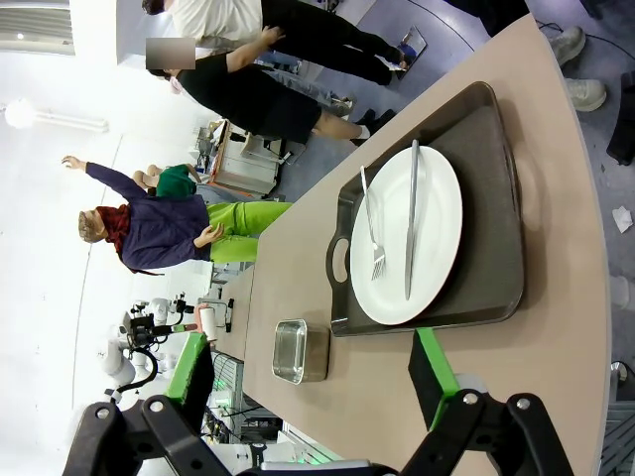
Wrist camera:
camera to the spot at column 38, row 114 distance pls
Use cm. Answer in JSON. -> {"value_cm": 387.5}
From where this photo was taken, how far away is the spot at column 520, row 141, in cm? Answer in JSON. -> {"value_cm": 35.2}
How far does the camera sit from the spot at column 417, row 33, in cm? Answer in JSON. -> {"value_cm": 197.2}
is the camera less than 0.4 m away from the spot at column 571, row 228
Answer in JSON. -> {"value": true}
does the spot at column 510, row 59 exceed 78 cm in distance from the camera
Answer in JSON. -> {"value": false}
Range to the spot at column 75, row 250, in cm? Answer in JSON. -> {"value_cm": 405.5}
